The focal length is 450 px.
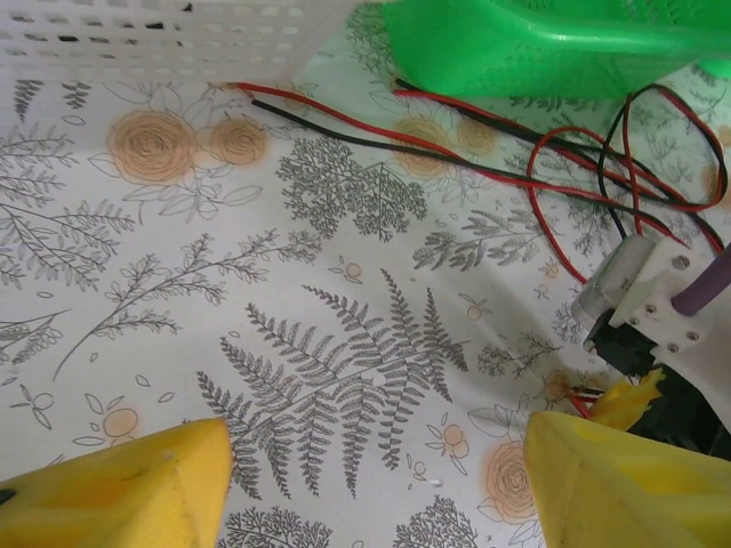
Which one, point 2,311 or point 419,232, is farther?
point 419,232

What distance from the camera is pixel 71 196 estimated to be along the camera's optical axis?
20.0 centimetres

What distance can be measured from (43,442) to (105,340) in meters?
0.044

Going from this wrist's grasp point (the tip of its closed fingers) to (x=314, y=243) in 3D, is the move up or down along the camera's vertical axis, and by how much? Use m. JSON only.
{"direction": "up", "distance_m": 0.050}

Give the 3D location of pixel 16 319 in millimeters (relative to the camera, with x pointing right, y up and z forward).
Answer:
(-146, -18, 182)

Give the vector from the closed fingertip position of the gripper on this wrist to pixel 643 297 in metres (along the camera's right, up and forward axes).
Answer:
(0.098, 0.026, 0.067)

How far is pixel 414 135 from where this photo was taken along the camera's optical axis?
0.268 meters

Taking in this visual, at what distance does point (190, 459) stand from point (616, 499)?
67 millimetres

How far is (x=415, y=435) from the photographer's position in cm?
22.3

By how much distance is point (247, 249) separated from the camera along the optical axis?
21.9 cm

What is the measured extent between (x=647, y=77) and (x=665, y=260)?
182 millimetres

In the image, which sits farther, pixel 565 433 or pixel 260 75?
pixel 260 75

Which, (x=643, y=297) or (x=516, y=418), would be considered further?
(x=516, y=418)

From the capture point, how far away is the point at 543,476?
0.085m

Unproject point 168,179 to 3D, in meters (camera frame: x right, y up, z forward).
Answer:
(-0.098, 0.046, 0.216)

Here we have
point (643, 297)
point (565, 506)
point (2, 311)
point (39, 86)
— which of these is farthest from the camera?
point (39, 86)

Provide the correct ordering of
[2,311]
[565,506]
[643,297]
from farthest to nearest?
1. [2,311]
2. [643,297]
3. [565,506]

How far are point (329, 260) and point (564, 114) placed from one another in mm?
209

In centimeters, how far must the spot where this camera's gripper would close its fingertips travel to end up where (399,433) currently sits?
13.5

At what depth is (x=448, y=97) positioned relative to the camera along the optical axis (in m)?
0.277

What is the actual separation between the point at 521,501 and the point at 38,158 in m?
0.289

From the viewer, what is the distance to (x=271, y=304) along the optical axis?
216 millimetres

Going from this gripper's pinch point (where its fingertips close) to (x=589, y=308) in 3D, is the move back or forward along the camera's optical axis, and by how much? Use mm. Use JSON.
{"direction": "forward", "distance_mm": 78}

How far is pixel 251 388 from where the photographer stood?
0.204m

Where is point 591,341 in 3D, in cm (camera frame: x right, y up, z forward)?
(8.9, -2.7, 17.7)

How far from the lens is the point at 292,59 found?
0.701 feet

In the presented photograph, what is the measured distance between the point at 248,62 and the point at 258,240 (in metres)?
0.084
